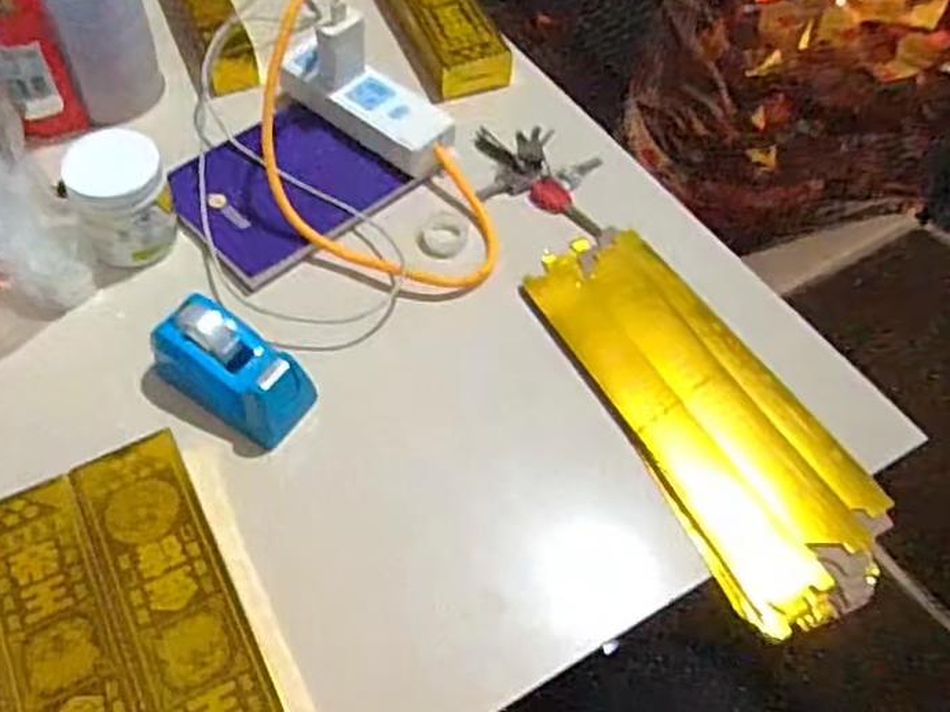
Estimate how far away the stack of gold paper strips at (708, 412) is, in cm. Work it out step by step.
Opposite edges: (585, 239), (838, 618)
Actual size ≈ 31.8 cm
Apparent size = √((838 - 585)² + (618 - 239)²) = 456 px
Focal length ≈ 830 px
Distance = focal length × actual size / apparent size = 830 × 31.8 / 456 = 57.9 cm
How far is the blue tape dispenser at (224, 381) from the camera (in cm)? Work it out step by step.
Opposite edges: (161, 322), (300, 422)
Actual size ≈ 11.8 cm
Apparent size = √((300 - 161)² + (422 - 322)²) = 171 px
Distance = focal length × actual size / apparent size = 830 × 11.8 / 171 = 57.3 cm
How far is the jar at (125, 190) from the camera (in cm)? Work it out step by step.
Opposite edges: (117, 127), (117, 269)
Actual size ≈ 10.8 cm
Apparent size = 269 - 127 = 142 px
Distance = focal length × actual size / apparent size = 830 × 10.8 / 142 = 63.1 cm
